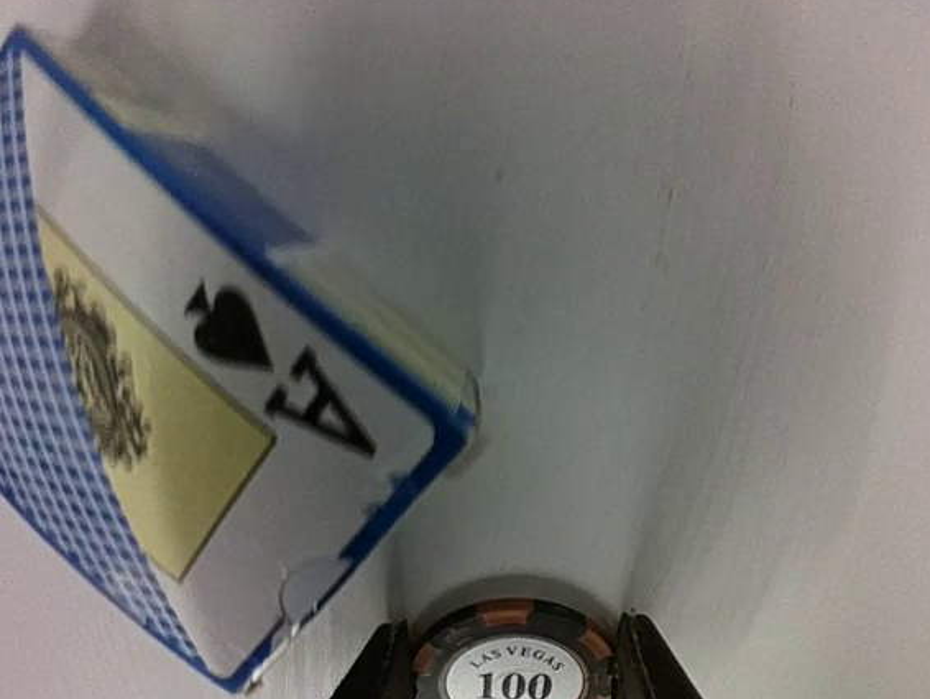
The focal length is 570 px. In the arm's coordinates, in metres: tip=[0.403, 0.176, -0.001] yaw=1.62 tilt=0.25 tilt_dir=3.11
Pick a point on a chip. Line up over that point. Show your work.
Chip: pixel (513, 671)
Going straight down, the gripper lands at: (510, 649)
Gap right in the picture ≈ 0.000 m
Gap up in the picture ≈ -0.003 m
Picture right, in the arm's axes = (cos(yaw), sin(yaw)) = (cos(1.62), sin(1.62)) = (-0.049, 0.999)
Picture up, in the arm's axes = (-sin(yaw), cos(yaw)) = (-0.999, -0.049)
Move = gap right · picture right + gap up · picture up = 0.000 · (-0.049, 0.999) + (-0.003) · (-0.999, -0.049) = (0.003, 0.000) m
Goal = tip + move = (0.403, 0.176) + (0.003, 0.000) = (0.406, 0.176) m
Distance to move = √(0.003² + 0.000²) = 0.003 m
Lined up before moving (within 0.02 m)? 0.003 < 0.02, so yes
